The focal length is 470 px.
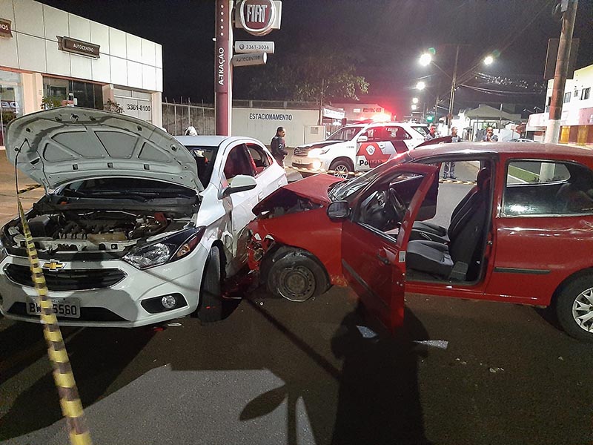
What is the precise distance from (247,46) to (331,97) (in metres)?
24.5

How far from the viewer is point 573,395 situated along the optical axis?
10.8 ft

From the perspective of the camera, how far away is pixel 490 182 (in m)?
4.11

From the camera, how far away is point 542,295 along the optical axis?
4.01m

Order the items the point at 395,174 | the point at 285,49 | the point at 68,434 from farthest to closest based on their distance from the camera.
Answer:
the point at 285,49 → the point at 395,174 → the point at 68,434

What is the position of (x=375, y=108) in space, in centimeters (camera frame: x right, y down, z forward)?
(776, -1119, 4581)

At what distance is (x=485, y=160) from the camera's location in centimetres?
433

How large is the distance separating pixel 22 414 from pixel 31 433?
0.25m

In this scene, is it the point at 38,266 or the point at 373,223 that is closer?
the point at 38,266

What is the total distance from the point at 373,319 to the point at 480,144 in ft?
6.63

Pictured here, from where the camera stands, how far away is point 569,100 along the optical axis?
38.9m

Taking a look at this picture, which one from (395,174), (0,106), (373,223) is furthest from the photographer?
(0,106)

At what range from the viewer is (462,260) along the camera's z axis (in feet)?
14.5

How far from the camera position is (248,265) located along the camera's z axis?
5227mm

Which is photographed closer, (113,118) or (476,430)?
(476,430)

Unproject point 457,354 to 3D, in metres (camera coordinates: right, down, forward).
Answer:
(1.34, 1.10, 3.88)

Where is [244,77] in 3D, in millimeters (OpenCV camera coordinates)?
(-4577, -12692, 40812)

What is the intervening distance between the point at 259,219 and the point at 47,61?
16.6m

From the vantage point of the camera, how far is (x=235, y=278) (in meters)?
5.46

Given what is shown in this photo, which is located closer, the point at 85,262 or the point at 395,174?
the point at 85,262

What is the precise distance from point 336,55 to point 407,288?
114 ft

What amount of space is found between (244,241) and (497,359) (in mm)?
2804

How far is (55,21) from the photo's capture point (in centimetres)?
1762
